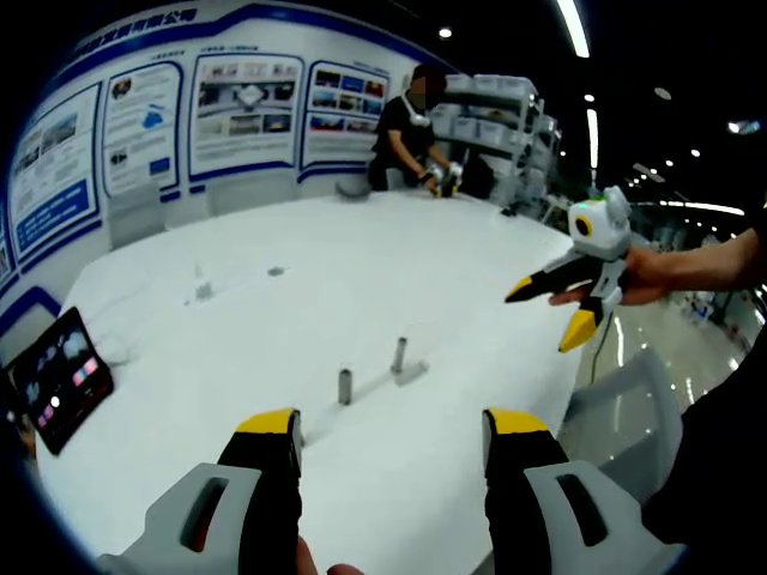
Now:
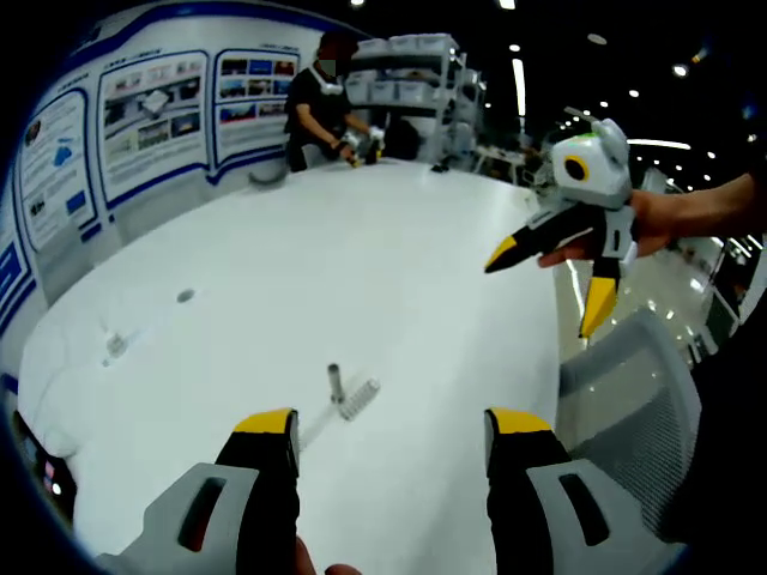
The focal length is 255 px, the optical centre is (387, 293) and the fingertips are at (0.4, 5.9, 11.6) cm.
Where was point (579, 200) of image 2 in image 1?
[586, 253]
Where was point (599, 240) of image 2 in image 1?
[593, 284]
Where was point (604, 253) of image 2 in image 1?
[592, 293]
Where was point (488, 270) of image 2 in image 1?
[507, 300]
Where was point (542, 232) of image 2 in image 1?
[554, 276]
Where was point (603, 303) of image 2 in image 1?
[579, 328]
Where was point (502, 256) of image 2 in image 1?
[519, 291]
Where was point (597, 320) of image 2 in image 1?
[573, 340]
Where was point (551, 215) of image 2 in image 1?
[563, 262]
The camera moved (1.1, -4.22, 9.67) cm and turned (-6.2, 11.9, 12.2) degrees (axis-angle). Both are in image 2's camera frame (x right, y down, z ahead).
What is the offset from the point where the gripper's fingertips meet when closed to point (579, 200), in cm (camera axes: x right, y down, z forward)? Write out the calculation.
Match in image 1: (586, 253)
Lens distortion: too large to triangulate
Depth ≈ 18.9 cm
Right of the camera ≈ 19.2 cm
Down from the camera ≈ -9.3 cm
Offset = (right, down, depth) − fingertips = (19.2, -9.3, 18.9) − (0.4, 5.9, 11.6) = (18.8, -15.2, 7.3) cm
Would the fingertips close on that exact spot? no
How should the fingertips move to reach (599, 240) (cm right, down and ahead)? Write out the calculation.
Match in image 1: (593, 284)
Lens distortion: too large to triangulate
Depth ≈ 16.6 cm
Right of the camera ≈ 19.0 cm
Down from the camera ≈ -4.8 cm
Offset = (right, down, depth) − fingertips = (19.0, -4.8, 16.6) − (0.4, 5.9, 11.6) = (18.6, -10.7, 5.0) cm
Would the fingertips close on that exact spot? no
